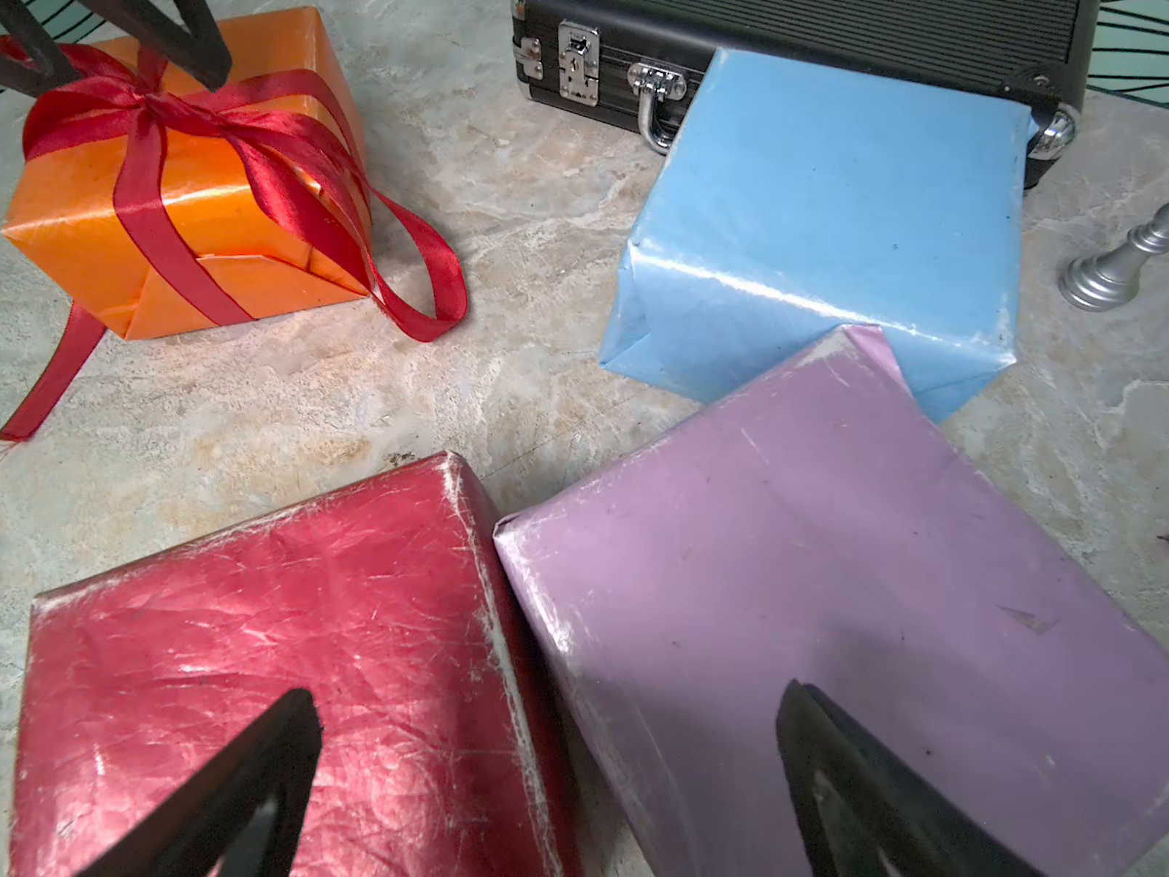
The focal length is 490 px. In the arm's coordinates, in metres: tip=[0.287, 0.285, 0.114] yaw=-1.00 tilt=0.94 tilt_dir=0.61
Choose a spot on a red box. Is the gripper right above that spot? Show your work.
Red box: pixel (346, 598)
Going straight down, the gripper lands at: (547, 712)
Gap right in the picture ≈ -0.058 m
Gap up in the picture ≈ 0.026 m
Picture right, in the arm's axes = (cos(yaw), sin(yaw)) = (cos(-1.00), sin(-1.00)) = (0.540, -0.841)
Picture up, in the arm's axes = (-sin(yaw), cos(yaw)) = (0.841, 0.540)
Move = gap right × picture right + gap up × picture up = -0.058 × (0.540, -0.841) + 0.026 × (0.841, 0.540) = (-0.009, 0.063) m
Goal = tip + move = (0.287, 0.285) + (-0.009, 0.063) = (0.278, 0.348) m
Distance to move = √((-0.009)² + 0.063²) = 0.064 m
Lined up (within 0.02 m)? 0.064 ≥ 0.02, so no
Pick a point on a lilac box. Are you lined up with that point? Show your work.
Lilac box: pixel (795, 543)
Going straight down, the gripper lands at: (547, 712)
Gap right in the picture ≈ 0.070 m
Gap up in the picture ≈ 0.041 m
Picture right, in the arm's axes = (cos(yaw), sin(yaw)) = (cos(-1.00), sin(-1.00)) = (0.540, -0.841)
Picture up, in the arm's axes = (-sin(yaw), cos(yaw)) = (0.841, 0.540)
Move = gap right × picture right + gap up × picture up = 0.070 × (0.540, -0.841) + 0.041 × (0.841, 0.540) = (0.072, -0.037) m
Goal = tip + move = (0.287, 0.285) + (0.072, -0.037) = (0.359, 0.248) m
Distance to move = √(0.072² + (-0.037)²) = 0.081 m
Lined up (within 0.02 m)? 0.081 ≥ 0.02, so no
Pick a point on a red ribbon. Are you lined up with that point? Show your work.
Red ribbon: pixel (108, 104)
Going straight down, the gripper lands at: (547, 712)
Gap right in the picture ≈ -0.206 m
Gap up in the picture ≈ 0.232 m
Picture right, in the arm's axes = (cos(yaw), sin(yaw)) = (cos(-1.00), sin(-1.00)) = (0.540, -0.841)
Picture up, in the arm's axes = (-sin(yaw), cos(yaw)) = (0.841, 0.540)
Move = gap right × picture right + gap up × picture up = -0.206 × (0.540, -0.841) + 0.232 × (0.841, 0.540) = (0.084, 0.299) m
Goal = tip + move = (0.287, 0.285) + (0.084, 0.299) = (0.371, 0.584) m
Distance to move = √(0.084² + 0.299²) = 0.311 m
Lined up (within 0.02 m)? 0.311 ≥ 0.02, so no
